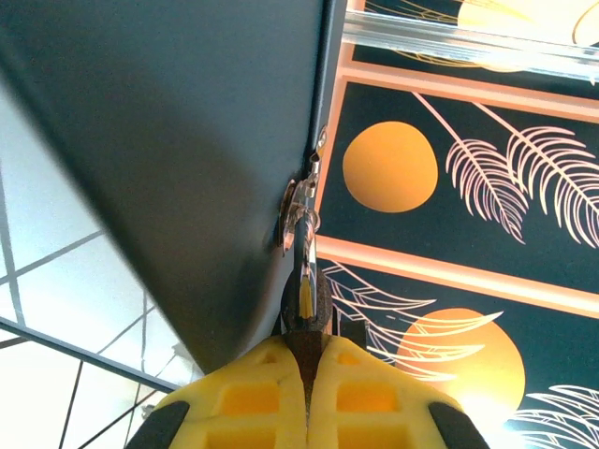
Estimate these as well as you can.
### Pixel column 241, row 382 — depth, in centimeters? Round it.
7 cm.

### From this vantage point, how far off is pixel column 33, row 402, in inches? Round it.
8 in.

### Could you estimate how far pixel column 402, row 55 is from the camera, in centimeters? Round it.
72 cm.

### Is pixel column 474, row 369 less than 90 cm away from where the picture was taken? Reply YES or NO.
YES.

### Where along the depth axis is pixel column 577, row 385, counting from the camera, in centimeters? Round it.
64 cm.

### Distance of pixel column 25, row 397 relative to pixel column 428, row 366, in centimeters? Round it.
62 cm.

